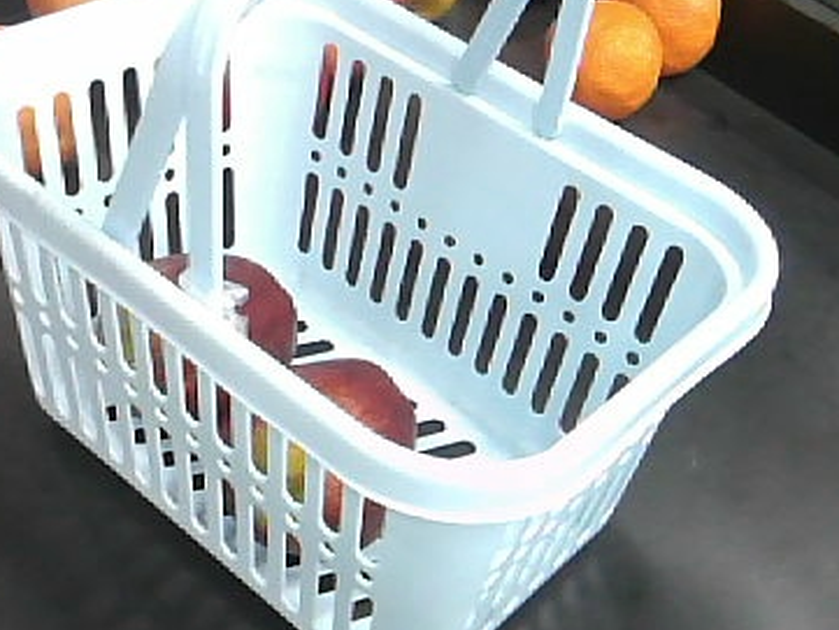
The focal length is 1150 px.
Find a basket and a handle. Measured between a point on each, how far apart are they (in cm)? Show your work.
Basket: pixel (547, 277), depth ≈ 49.2 cm
Handle: pixel (184, 94), depth ≈ 29.6 cm
Offset in the image plane ≈ 11.5 cm
Depth offset = 49.2 − 29.6 = 19.6 cm
Straight-line distance = √(offset in the image plane² + depth offset²) = √(11.5² + 19.6²) = 22.7 cm
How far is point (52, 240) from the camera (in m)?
0.36
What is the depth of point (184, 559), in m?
0.46
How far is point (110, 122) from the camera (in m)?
0.46
